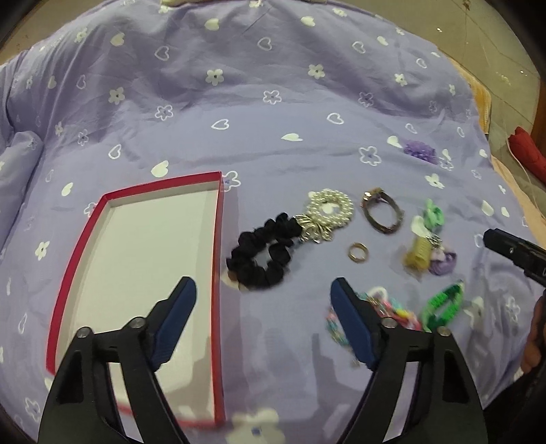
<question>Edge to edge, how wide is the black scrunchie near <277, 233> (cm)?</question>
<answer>5.5cm</answer>
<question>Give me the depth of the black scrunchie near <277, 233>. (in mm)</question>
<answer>214mm</answer>
